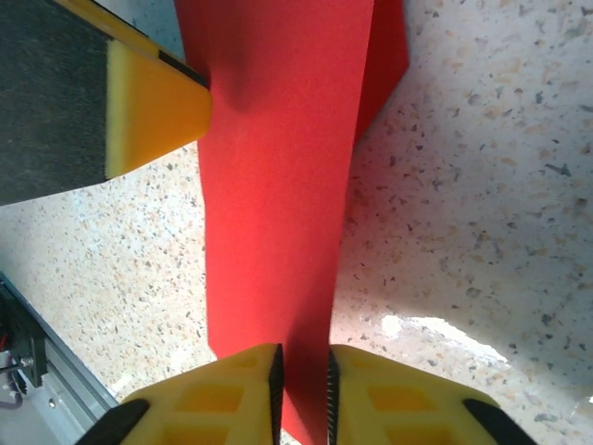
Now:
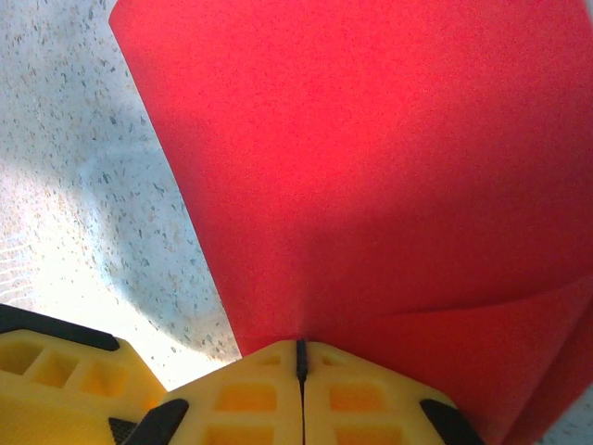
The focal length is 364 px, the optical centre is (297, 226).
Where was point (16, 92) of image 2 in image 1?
out of view
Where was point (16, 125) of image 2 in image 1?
out of view
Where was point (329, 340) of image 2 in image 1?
on the gripper
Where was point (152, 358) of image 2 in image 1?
[148, 184]
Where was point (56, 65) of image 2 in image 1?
out of view
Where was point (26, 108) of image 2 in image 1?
out of view
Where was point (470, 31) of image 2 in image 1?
out of view
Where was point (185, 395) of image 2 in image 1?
on the gripper
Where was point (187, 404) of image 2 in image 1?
on the gripper
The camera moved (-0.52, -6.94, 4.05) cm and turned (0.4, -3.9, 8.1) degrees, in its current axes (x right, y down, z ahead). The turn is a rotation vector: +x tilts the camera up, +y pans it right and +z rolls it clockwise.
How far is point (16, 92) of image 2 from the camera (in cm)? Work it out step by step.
In image 1: out of view, so can't triangulate
Estimated depth ≈ 19.2 cm
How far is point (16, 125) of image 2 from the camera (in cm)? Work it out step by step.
In image 1: out of view, so can't triangulate
Estimated depth ≈ 20.6 cm
